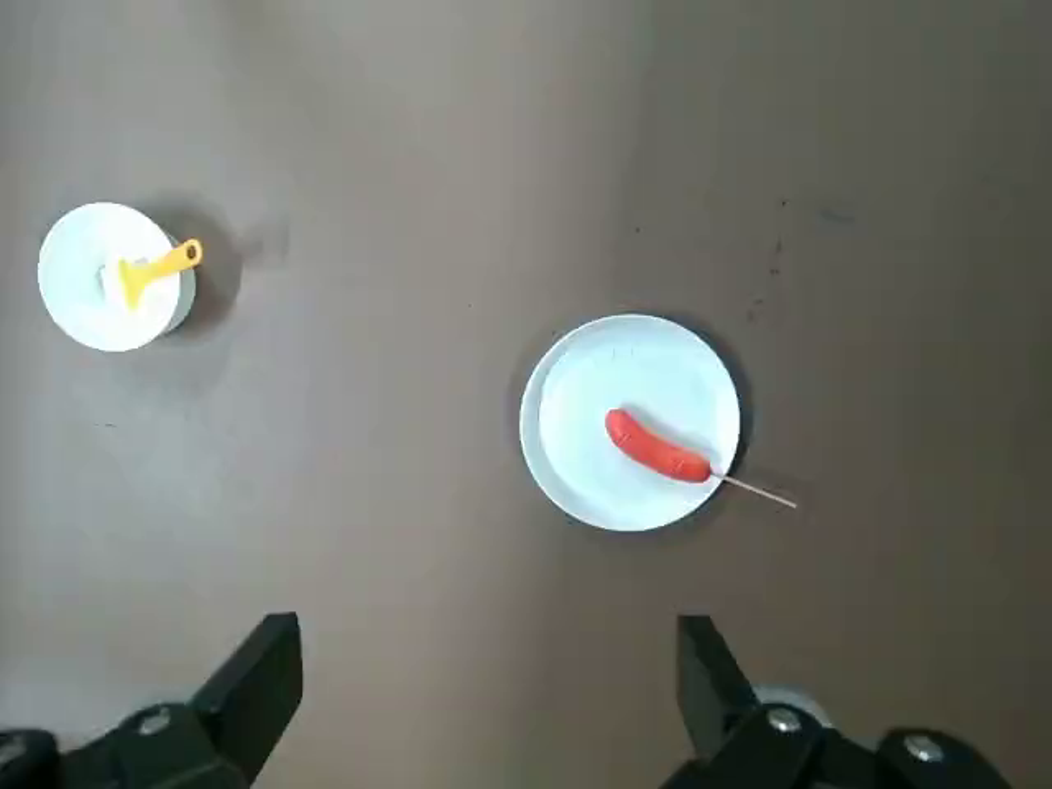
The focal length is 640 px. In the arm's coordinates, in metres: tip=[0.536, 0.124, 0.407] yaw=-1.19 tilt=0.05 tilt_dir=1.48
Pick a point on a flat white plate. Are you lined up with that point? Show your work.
Flat white plate: at (577, 477)
Going straight down, the gripper lands at: (540, 417)
Error right in the image: about 0.032 m
Error up in the image: about -0.053 m
Image right, in the arm's axes = (cos(yaw), sin(yaw)) = (cos(-1.19), sin(-1.19)) = (0.372, -0.928)
Image up, in the arm's axes = (-sin(yaw), cos(yaw)) = (0.928, 0.372)
Move = error right * image right + error up * image up = 0.032 * (0.372, -0.928) + (-0.053) * (0.928, 0.372) = (-0.037, -0.049) m
Target = tip + move = (0.536, 0.124) + (-0.037, -0.049) = (0.499, 0.075) m
Length of the move = sqrt((-0.037)^2 + (-0.049)^2) = 0.061 m
Lined up (within 0.02 m)? 0.061 >= 0.02, so no
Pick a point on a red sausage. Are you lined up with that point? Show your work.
Red sausage: at (658, 449)
Going straight down, the gripper lands at: (540, 417)
Error right in the image: about 0.097 m
Error up in the image: about -0.024 m
Image right, in the arm's axes = (cos(yaw), sin(yaw)) = (cos(-1.19), sin(-1.19)) = (0.372, -0.928)
Image up, in the arm's axes = (-sin(yaw), cos(yaw)) = (0.928, 0.372)
Move = error right * image right + error up * image up = 0.097 * (0.372, -0.928) + (-0.024) * (0.928, 0.372) = (0.014, -0.099) m
Target = tip + move = (0.536, 0.124) + (0.014, -0.099) = (0.550, 0.025) m
Length of the move = sqrt(0.014^2 + (-0.099)^2) = 0.100 m
Lined up (within 0.02 m)? 0.100 >= 0.02, so no
